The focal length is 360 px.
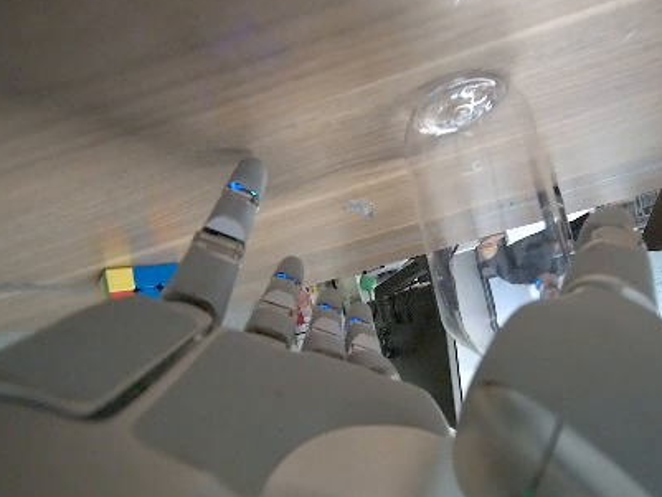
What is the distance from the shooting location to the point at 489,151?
16.7 centimetres

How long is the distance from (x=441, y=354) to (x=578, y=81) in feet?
2.92

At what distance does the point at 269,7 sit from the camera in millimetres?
107

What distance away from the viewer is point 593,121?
8.82 inches

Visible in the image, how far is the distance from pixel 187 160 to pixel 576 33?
0.17 metres

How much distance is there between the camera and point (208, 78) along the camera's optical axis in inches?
5.20

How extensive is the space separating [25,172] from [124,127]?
0.05m

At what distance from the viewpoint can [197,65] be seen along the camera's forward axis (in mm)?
125

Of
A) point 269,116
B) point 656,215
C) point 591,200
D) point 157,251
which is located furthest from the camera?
point 656,215

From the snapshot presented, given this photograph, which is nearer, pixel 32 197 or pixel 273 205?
pixel 32 197

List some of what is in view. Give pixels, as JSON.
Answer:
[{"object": "bottle", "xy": [482, 185]}]

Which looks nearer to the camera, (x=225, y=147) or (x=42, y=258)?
(x=225, y=147)

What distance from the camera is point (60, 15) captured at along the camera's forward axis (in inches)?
4.08

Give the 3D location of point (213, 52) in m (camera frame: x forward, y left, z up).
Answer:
(0.121, 0.033, 0.054)

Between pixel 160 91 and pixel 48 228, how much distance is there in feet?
0.46

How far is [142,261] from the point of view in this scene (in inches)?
13.31

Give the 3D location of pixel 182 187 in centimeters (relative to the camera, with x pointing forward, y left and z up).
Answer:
(21.2, 7.5, 2.9)

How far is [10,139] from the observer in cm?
14.8
